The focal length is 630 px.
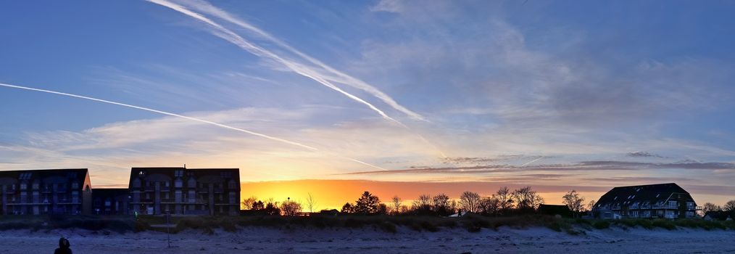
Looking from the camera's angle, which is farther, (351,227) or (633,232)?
(633,232)

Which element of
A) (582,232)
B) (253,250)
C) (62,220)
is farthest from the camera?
(582,232)

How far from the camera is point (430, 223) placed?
2334 inches

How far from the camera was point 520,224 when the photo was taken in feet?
206

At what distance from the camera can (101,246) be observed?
4275cm

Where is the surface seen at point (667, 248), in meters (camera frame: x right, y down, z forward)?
(23.93, 9.67, 50.28)

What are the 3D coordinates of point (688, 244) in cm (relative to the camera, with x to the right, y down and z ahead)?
(2966, 1080, 5825)

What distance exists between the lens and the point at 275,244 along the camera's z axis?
47625 mm

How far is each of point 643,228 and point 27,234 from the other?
62385mm

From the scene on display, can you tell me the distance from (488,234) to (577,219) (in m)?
16.4

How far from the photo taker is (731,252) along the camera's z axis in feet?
155

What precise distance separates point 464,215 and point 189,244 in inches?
1672

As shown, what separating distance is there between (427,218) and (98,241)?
103 feet

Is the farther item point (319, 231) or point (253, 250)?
point (319, 231)

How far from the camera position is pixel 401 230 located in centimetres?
5775

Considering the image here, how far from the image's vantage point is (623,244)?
5412cm

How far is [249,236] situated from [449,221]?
19.6 m

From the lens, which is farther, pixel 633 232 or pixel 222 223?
pixel 633 232

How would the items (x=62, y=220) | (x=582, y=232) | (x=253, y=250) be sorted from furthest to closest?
(x=582, y=232) > (x=62, y=220) > (x=253, y=250)

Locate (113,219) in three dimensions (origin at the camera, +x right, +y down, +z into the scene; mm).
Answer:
(-21983, 7997, 54625)

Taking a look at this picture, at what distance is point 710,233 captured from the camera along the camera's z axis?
252ft

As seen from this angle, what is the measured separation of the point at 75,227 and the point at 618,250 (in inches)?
1622

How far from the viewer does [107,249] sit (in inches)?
1618
